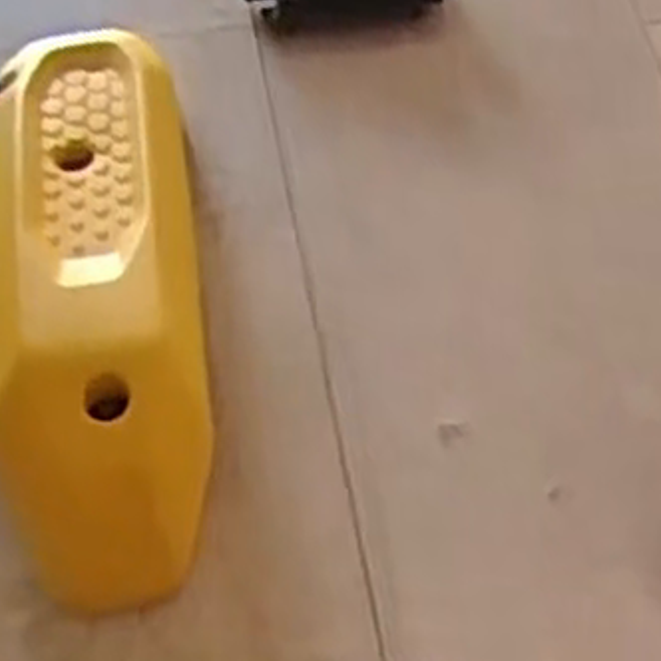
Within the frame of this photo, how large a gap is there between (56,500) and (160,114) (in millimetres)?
205

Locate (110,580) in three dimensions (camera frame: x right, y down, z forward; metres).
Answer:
(-0.085, 0.098, 0.568)

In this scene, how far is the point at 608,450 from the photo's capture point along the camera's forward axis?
608 mm

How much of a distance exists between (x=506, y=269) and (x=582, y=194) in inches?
2.37

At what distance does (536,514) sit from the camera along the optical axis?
23.27 inches

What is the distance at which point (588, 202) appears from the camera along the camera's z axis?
0.68 metres

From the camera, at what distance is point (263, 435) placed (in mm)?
615

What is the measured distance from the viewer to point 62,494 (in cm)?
56.6

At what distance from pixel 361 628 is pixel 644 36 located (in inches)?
14.60

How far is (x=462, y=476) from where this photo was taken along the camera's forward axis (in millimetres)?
604

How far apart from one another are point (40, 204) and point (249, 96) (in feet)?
0.45

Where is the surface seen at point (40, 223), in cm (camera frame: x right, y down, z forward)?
(-12.1, -4.4, 63.0)

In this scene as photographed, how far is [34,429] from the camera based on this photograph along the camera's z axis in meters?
0.57

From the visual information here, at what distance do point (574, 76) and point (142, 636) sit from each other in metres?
0.36

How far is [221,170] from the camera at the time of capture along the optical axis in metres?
0.71

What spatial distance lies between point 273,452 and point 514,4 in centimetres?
30.0

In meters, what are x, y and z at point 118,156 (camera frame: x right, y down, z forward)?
(-0.092, -0.076, 0.655)

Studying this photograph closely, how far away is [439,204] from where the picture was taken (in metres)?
0.68
